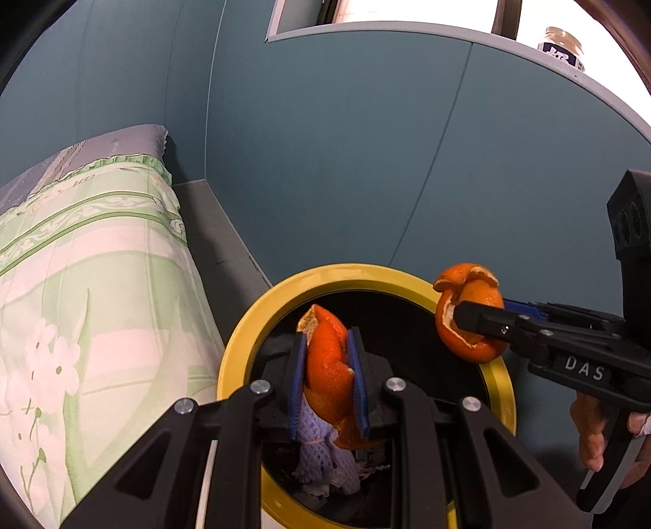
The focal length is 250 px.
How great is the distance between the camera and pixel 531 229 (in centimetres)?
22.5

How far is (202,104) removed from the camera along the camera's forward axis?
1112mm

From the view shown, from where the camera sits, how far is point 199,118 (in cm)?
117.0

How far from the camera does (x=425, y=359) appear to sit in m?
0.28

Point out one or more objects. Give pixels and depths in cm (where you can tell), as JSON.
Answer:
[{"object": "blue-grey wall", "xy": [366, 163], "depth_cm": 41.1}, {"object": "green floral quilt", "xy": [81, 285]}, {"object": "jar", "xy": [562, 47]}, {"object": "orange peel", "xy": [330, 366], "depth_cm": 9.6}]

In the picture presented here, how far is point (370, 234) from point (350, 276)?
0.23 m

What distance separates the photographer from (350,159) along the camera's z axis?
44.0 centimetres

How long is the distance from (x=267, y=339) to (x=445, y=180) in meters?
0.31

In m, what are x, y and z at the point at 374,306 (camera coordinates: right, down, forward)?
(0.056, 0.034, 0.280)

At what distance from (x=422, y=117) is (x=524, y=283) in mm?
272

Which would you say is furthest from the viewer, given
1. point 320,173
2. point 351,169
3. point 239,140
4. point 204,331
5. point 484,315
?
point 239,140

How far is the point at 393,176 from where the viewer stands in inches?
14.84

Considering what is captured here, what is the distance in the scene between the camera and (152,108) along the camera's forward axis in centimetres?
93.0

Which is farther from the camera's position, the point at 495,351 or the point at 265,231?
the point at 265,231

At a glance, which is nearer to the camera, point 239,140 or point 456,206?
point 456,206

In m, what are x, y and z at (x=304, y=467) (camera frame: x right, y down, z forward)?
(-0.024, 0.221, 0.227)

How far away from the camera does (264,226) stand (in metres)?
0.85

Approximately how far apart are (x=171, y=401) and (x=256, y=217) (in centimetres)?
82.3
